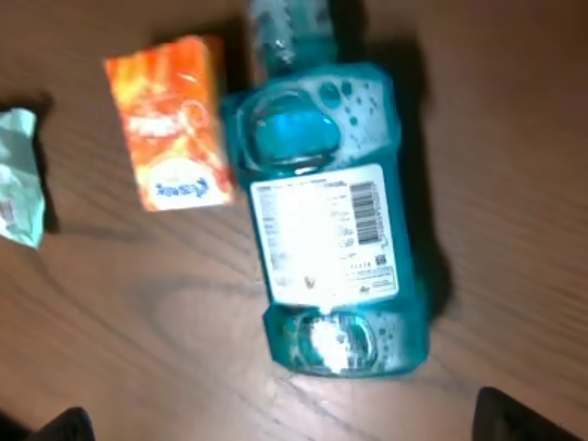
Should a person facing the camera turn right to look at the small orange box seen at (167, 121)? yes
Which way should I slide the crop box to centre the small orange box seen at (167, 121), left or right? left
